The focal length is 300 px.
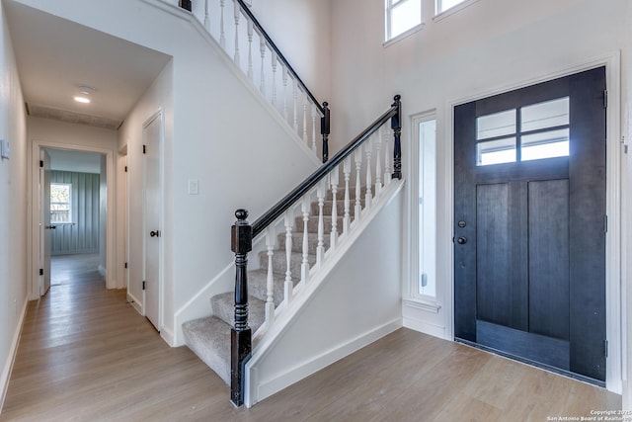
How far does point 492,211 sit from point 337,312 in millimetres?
1497

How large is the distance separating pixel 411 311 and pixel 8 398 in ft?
9.80

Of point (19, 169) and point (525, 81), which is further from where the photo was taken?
point (19, 169)

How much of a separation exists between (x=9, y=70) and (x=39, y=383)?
2159 millimetres

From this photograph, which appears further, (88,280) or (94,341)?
(88,280)

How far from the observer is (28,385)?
190cm

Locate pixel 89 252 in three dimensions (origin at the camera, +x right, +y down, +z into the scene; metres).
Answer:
(-6.58, 1.20, 8.65)

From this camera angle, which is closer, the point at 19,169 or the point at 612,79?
the point at 612,79

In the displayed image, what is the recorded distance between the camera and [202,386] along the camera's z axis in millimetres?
1910

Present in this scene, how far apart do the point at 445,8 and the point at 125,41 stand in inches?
113

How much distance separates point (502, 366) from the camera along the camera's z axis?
2195 mm

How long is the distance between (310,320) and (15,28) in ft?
9.38

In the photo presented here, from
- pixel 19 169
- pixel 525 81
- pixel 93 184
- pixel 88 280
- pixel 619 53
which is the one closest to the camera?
pixel 619 53

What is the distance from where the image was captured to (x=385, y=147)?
3.03 meters

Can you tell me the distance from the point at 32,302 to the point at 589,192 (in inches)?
225

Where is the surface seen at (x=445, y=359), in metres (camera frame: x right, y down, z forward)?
(1.00, 1.14, 2.29)

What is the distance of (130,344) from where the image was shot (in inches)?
99.0

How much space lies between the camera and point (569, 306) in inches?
81.7

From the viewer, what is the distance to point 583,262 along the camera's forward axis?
79.6 inches

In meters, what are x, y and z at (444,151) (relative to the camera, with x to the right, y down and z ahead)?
(1.17, -0.54, 2.70)

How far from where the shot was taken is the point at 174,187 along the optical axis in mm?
2445

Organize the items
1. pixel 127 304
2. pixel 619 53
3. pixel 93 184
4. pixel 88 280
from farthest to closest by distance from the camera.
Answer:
pixel 93 184 → pixel 88 280 → pixel 127 304 → pixel 619 53

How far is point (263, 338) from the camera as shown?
1868 millimetres
